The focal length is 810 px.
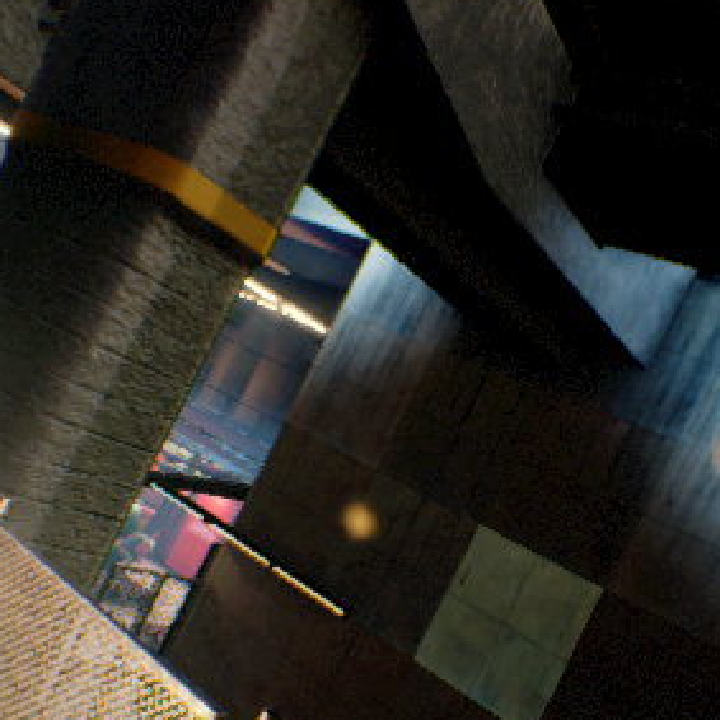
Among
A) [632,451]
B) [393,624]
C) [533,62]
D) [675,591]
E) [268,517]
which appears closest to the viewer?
[533,62]

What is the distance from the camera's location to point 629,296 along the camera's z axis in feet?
44.6

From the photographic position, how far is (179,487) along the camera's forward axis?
20.4 metres

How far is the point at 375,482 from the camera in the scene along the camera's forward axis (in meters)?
17.8

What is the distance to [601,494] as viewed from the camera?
1442 cm

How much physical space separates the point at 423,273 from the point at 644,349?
4352 millimetres

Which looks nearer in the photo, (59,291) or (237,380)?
(59,291)

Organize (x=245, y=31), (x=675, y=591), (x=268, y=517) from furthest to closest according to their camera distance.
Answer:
1. (x=268, y=517)
2. (x=675, y=591)
3. (x=245, y=31)

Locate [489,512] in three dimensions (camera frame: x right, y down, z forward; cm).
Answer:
(260, 305, 1576)

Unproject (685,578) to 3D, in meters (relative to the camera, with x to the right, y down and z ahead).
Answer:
(5.57, 3.73, 12.84)

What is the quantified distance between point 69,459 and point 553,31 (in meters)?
7.46

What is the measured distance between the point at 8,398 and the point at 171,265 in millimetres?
1988

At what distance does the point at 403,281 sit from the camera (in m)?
19.5

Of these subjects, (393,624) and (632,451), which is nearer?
(632,451)

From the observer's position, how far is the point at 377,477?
17839mm

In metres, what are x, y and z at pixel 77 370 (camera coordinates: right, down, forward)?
(-2.56, 0.18, 8.40)

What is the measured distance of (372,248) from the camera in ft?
67.4

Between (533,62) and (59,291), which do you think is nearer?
(59,291)

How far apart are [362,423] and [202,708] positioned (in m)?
15.2

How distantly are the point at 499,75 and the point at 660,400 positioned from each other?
7035mm

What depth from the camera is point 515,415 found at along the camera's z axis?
16.2 m

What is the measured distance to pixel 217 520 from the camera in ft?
58.9

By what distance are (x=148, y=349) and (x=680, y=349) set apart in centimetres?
985
